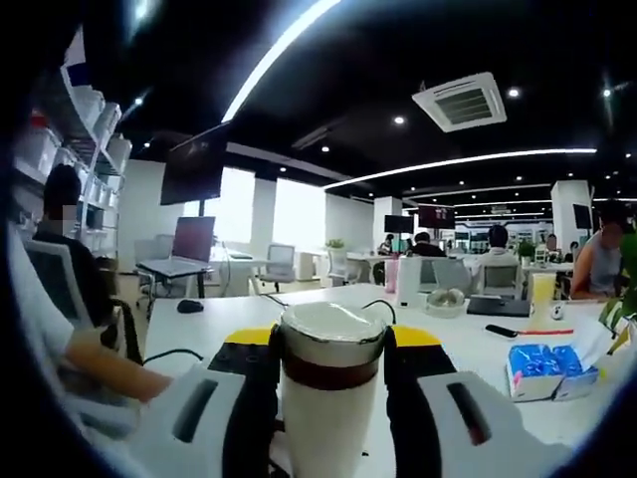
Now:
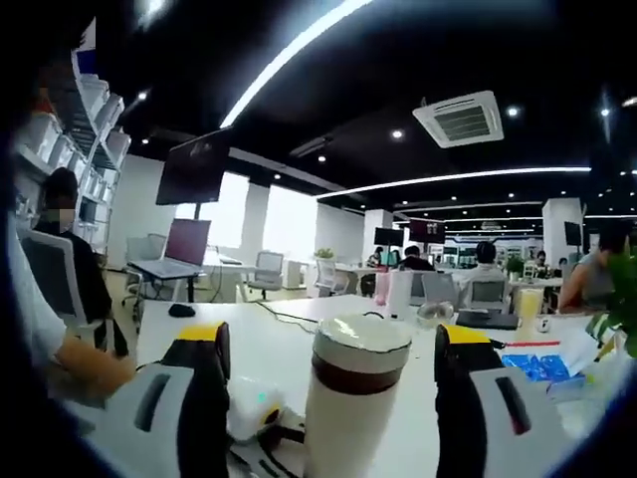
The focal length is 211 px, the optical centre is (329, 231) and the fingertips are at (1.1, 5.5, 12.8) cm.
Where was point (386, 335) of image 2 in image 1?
[357, 327]
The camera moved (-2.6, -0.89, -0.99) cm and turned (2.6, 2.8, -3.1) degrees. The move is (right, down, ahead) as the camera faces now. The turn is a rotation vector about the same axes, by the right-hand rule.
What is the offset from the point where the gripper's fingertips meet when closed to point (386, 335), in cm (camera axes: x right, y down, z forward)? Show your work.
In image 1: (357, 327)
Lens distortion: too large to triangulate
Depth ≈ 10.8 cm
Right of the camera ≈ 3.3 cm
Down from the camera ≈ 6.0 cm
Offset = (right, down, depth) - fingertips = (3.3, 6.0, 10.8) - (1.1, 5.5, 12.8) = (2.2, 0.5, -2.0) cm
Is that point where the fingertips would close? maybe
